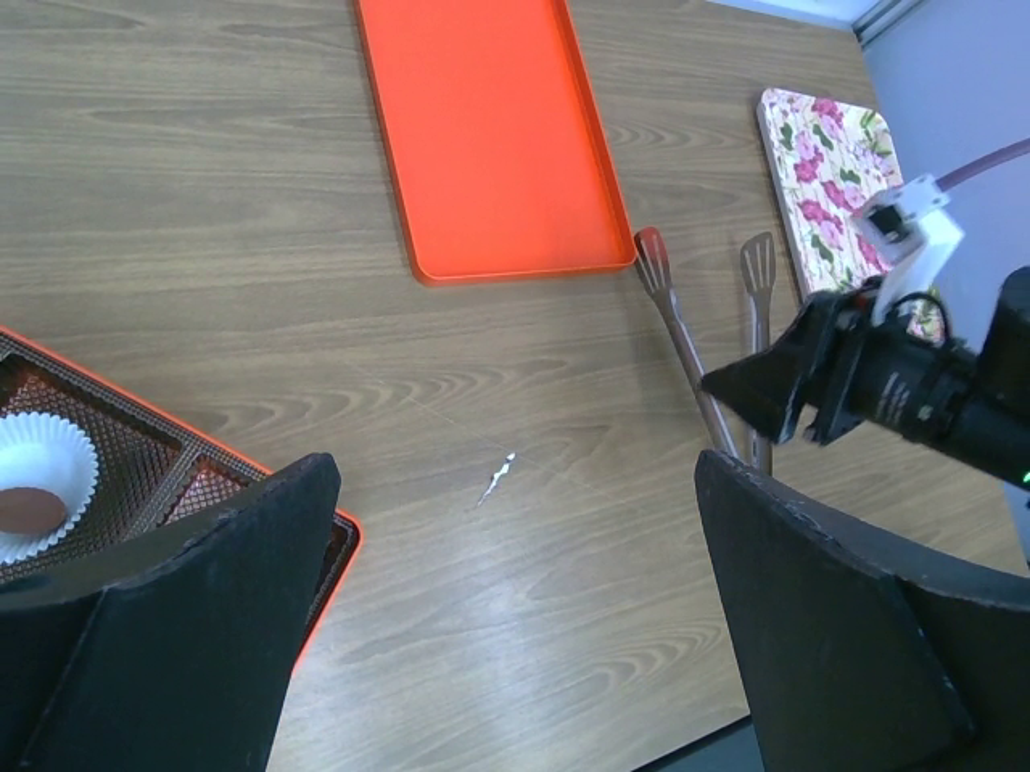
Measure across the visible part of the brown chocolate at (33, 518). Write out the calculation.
Actual span ≈ 2.6 cm
Endpoints: (33, 488), (33, 537)
Span in the image = 537 − 488 = 49 px
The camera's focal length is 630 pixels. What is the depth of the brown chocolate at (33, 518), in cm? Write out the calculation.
Depth = focal length × actual span / span in the image = 630 × 2.6 / 49 = 33.4 cm
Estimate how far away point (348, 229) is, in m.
0.458
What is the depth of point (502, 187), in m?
0.523
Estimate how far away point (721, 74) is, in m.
0.678
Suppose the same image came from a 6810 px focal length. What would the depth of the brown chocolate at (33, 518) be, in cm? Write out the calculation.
Depth = focal length × actual span / span in the image = 6810 × 2.6 / 49 = 361.3 cm
